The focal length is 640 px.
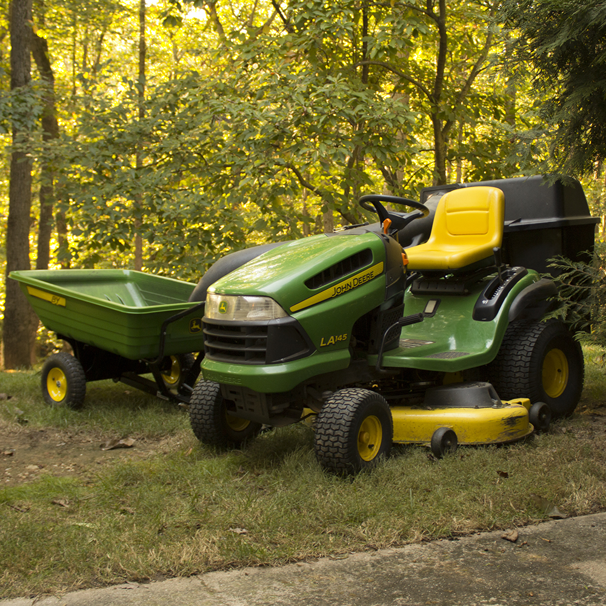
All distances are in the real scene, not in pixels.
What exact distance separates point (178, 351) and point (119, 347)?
502mm

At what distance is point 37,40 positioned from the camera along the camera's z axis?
11.5 m

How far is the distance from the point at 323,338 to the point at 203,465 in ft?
3.47

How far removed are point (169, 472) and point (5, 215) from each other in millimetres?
18769

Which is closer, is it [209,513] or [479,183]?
[209,513]

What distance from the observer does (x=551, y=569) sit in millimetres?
2461

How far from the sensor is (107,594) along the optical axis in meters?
2.35

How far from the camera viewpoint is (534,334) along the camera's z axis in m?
4.45

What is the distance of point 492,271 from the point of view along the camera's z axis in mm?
4684

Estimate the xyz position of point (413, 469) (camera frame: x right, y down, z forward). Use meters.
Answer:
(0.60, 0.90, 3.46)

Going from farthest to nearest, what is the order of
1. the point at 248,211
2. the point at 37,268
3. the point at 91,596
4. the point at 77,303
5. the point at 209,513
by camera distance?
the point at 37,268
the point at 248,211
the point at 77,303
the point at 209,513
the point at 91,596

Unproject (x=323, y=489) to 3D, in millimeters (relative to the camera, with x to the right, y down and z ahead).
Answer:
(103, 947, 3260)

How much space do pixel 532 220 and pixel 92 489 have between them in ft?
12.1

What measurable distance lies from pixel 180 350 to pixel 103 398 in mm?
1128

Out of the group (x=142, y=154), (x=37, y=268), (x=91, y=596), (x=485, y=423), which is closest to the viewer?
(x=91, y=596)

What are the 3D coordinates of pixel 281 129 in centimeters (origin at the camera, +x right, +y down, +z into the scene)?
(-23, -186, 693)

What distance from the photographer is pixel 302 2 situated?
7191mm

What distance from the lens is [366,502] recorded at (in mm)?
3057

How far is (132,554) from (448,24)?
9423mm

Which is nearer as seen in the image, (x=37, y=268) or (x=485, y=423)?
(x=485, y=423)

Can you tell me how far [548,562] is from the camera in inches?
99.3

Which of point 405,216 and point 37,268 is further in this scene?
point 37,268

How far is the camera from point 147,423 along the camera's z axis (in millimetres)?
4973
